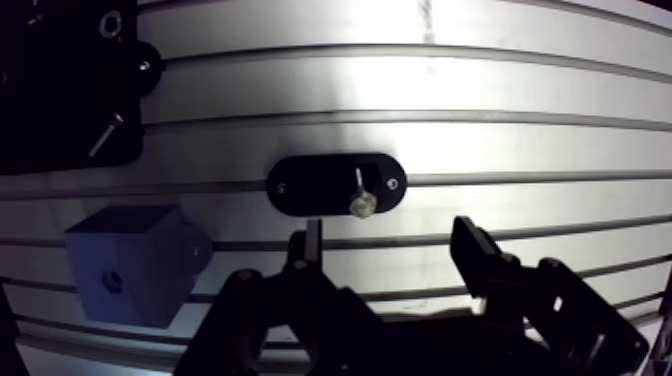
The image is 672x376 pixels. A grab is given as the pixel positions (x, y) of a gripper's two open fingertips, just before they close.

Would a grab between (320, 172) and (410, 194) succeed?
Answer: Yes

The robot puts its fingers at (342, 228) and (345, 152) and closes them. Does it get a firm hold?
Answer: Yes

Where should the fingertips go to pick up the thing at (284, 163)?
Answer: [[348, 232], [353, 148]]

